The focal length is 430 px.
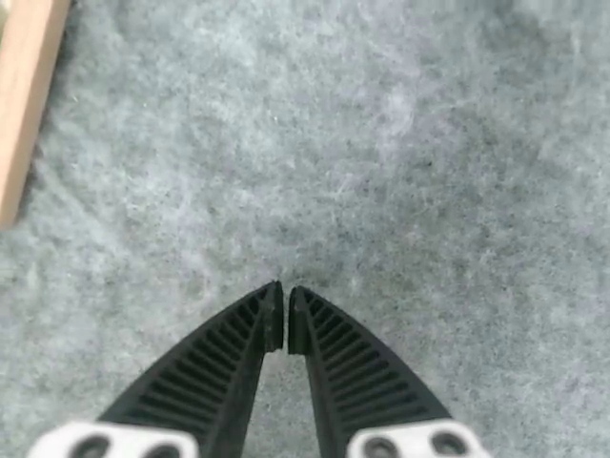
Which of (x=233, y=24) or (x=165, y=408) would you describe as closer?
(x=165, y=408)

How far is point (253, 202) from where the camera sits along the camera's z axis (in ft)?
0.428

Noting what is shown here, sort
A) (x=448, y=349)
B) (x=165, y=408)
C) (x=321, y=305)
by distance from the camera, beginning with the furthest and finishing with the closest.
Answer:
(x=448, y=349)
(x=321, y=305)
(x=165, y=408)

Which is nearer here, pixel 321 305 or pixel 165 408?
pixel 165 408

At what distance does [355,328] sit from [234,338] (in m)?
0.029

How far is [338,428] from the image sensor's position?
0.079 meters

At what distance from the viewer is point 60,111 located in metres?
0.123

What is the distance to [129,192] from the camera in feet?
0.417

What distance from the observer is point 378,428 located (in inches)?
3.02

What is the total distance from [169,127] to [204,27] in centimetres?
3.1

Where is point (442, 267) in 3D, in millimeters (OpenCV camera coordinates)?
(41, 12, 138)

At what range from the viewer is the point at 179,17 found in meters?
0.125

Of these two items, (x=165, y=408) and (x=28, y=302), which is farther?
(x=28, y=302)

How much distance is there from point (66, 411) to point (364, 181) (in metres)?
0.115

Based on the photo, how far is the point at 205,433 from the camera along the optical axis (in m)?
0.077

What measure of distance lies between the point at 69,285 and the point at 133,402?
6.4 cm

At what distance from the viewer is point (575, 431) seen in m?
0.150

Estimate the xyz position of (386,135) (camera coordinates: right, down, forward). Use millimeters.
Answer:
(22, -29, 133)

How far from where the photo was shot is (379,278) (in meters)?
0.136

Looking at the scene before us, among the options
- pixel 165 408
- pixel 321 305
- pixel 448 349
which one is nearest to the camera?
pixel 165 408

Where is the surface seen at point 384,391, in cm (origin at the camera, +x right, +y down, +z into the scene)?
(1.4, 3.3, 8.7)

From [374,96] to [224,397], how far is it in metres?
0.094

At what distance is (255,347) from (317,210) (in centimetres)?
4.7
